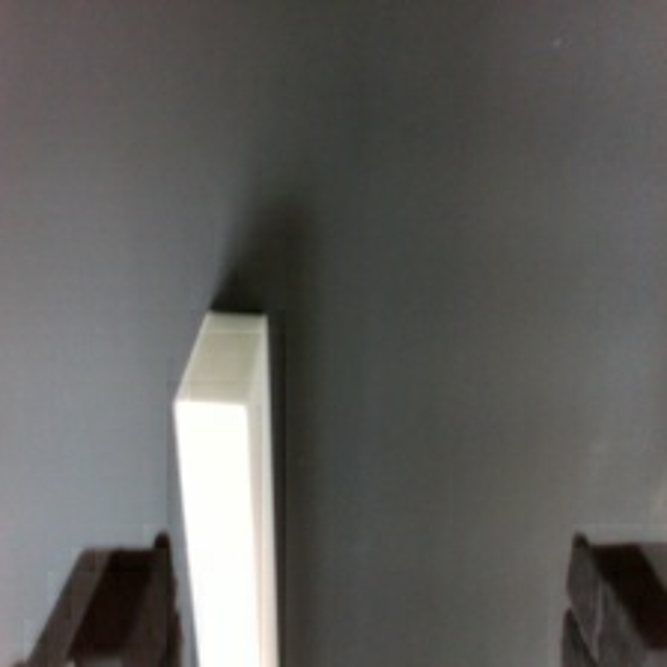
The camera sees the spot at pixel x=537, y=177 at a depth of 5.7 inches.
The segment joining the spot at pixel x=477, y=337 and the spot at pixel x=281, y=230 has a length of 2.7 inches.
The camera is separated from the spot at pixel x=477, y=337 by 6.3 inches.
